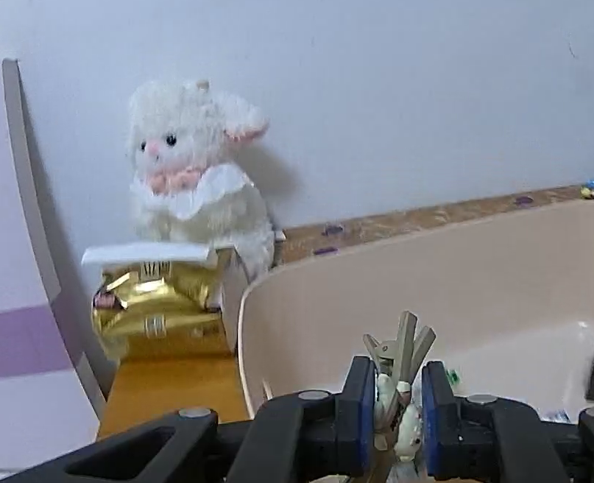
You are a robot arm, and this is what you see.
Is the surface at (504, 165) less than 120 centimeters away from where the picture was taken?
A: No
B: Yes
B
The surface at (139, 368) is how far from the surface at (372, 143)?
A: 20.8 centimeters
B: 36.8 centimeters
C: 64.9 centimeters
B
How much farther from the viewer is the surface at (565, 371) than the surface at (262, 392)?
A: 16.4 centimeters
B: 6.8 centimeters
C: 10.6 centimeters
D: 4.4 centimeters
B
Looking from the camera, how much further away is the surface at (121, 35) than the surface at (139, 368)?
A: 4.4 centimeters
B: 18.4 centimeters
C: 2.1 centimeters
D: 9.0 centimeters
D
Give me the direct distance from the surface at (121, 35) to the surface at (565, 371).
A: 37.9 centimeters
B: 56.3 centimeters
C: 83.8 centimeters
B
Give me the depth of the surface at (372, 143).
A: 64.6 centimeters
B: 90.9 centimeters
A
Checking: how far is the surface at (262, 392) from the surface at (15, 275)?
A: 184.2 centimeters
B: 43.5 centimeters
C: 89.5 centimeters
B
